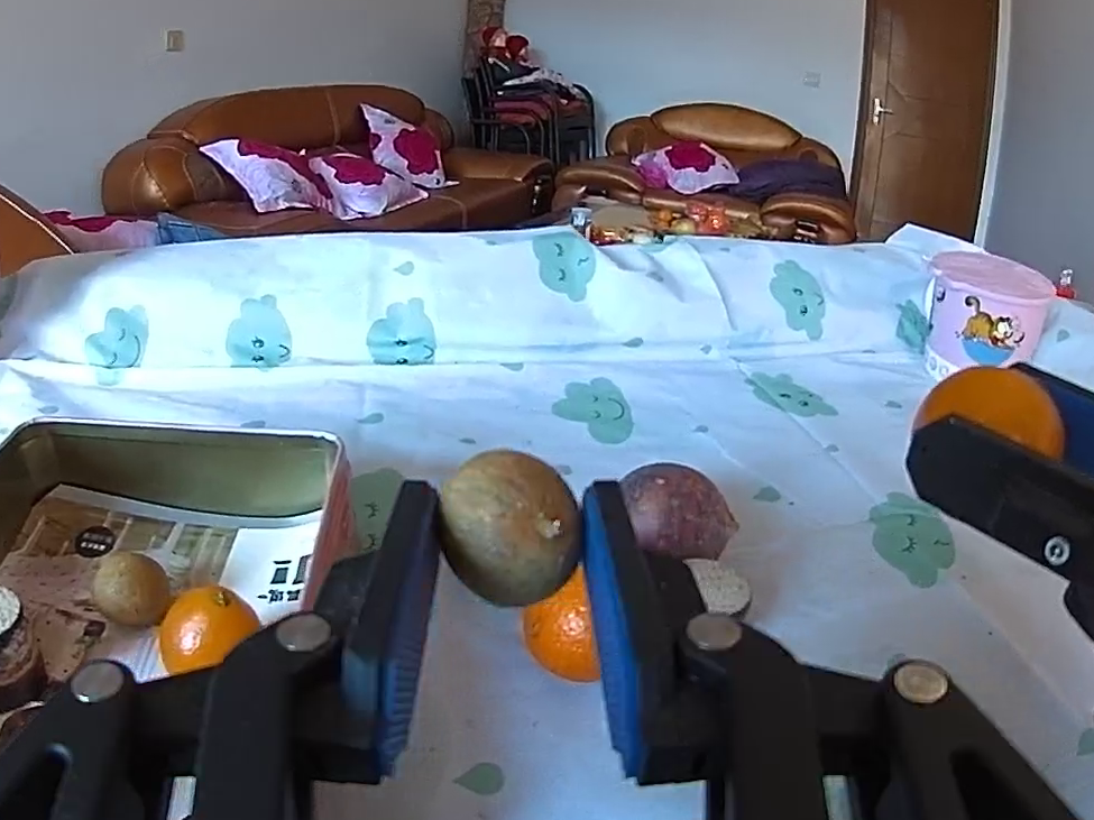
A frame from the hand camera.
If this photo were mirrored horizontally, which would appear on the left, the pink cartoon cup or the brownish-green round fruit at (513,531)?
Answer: the pink cartoon cup
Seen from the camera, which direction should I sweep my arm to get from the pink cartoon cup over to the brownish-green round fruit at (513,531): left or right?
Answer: left
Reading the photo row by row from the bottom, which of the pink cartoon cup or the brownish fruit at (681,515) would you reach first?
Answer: the brownish fruit
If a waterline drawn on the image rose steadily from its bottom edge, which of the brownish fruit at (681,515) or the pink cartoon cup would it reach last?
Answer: the pink cartoon cup
